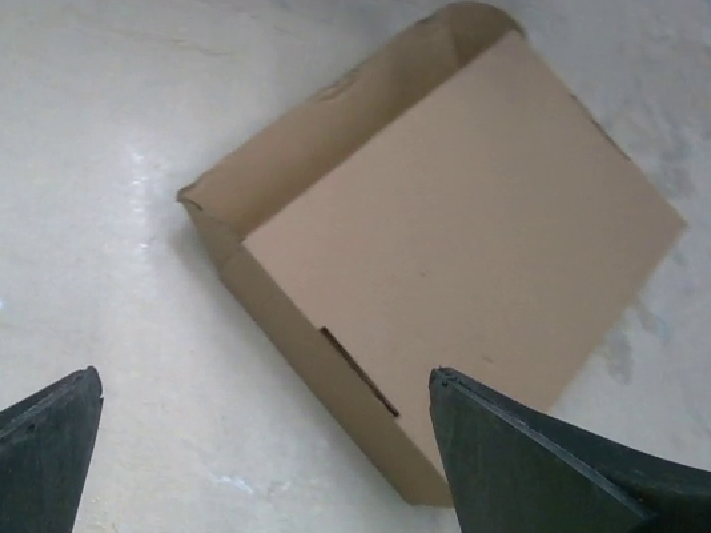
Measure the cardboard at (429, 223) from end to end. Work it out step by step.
True span ≈ 23.1 cm
Endpoints: (320, 93), (565, 385)
Span in pixels = √((565 - 320)² + (385 - 93)²) = 381 px
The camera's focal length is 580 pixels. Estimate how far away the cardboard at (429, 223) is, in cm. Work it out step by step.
Depth = focal length · true span / span in pixels = 580 · 23.1 / 381 = 35.2 cm
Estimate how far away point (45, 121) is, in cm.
35.5
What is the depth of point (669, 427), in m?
0.414
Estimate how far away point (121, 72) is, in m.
0.378
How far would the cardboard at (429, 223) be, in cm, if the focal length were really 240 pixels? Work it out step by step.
Depth = focal length · true span / span in pixels = 240 · 23.1 / 381 = 14.6 cm
